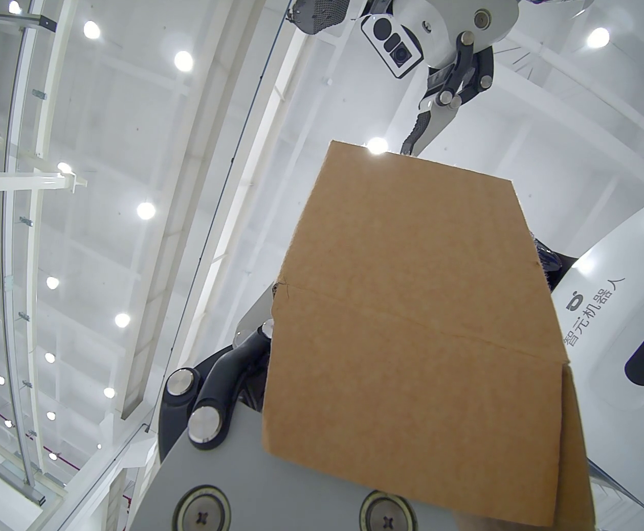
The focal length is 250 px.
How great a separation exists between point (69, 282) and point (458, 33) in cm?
527.2

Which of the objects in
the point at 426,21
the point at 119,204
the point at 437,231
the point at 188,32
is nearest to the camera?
the point at 437,231

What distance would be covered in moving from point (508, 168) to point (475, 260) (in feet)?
11.694

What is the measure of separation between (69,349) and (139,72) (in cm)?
457.1

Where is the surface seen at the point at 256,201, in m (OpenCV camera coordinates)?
(-0.848, -0.766, 2.923)

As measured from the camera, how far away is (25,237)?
112.91 inches

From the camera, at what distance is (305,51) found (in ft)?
8.180

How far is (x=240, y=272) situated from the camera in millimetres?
3288

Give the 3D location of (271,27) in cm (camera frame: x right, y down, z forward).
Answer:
(-53.5, -252.4, 238.9)

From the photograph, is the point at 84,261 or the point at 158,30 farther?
the point at 84,261

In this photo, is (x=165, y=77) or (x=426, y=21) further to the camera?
(x=165, y=77)

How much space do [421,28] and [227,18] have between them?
322.6 centimetres

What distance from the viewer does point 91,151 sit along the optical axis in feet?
9.416

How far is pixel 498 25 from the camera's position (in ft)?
0.442

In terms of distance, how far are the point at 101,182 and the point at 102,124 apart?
0.735 metres

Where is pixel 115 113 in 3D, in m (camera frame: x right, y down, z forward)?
(-2.575, -1.892, 2.717)

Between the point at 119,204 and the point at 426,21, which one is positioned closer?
the point at 426,21

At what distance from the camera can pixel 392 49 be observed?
8.89 inches

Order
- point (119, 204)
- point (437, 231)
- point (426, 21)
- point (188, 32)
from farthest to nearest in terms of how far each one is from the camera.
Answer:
point (119, 204), point (188, 32), point (426, 21), point (437, 231)

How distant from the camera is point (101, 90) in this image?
264.8 centimetres

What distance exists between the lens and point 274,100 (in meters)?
2.472

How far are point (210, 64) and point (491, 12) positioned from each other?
3.022m

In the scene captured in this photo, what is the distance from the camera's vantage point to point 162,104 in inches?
104.44
